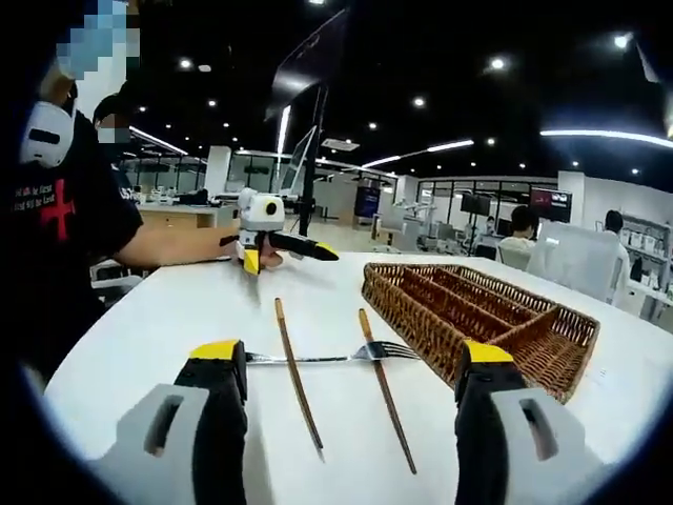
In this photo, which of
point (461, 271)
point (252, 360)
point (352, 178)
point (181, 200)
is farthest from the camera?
point (352, 178)

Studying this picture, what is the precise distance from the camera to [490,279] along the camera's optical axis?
375mm

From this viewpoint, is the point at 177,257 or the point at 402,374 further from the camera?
the point at 177,257

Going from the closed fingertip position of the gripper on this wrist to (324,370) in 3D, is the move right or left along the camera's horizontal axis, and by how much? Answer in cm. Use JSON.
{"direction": "left", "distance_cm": 3.3}

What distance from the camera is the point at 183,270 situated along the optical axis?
33.5 centimetres

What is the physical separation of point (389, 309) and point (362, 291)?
0.091m

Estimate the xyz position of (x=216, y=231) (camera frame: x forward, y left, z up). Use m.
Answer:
(0.401, 0.273, 0.027)

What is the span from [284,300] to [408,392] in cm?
21.8

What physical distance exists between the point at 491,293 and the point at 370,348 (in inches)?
9.04

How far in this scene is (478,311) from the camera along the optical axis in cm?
23.2

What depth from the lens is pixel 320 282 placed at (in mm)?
409

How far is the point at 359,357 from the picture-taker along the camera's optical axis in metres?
0.192

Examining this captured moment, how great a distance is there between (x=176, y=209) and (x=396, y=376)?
6.873ft

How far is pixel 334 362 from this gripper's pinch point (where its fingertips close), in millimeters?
91

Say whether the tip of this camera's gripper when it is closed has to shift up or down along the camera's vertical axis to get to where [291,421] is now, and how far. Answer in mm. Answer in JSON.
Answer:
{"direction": "down", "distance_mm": 68}

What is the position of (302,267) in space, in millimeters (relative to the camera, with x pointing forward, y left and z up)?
(478, 101, -49)

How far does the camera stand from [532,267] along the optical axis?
0.736 m

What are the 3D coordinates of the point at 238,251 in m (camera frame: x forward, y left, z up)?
(0.327, 0.177, -0.011)

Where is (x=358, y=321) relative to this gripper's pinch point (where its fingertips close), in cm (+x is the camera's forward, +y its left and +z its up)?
(15.4, -0.2, -4.5)

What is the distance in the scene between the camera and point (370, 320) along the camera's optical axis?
0.942ft

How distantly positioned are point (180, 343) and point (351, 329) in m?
0.199

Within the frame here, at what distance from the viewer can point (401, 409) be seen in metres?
0.137

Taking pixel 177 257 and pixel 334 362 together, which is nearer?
pixel 334 362

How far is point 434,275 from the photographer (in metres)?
0.423

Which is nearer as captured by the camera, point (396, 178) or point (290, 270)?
point (290, 270)

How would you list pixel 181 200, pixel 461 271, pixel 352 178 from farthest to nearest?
pixel 352 178 → pixel 181 200 → pixel 461 271

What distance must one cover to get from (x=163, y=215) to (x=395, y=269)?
205.7 cm
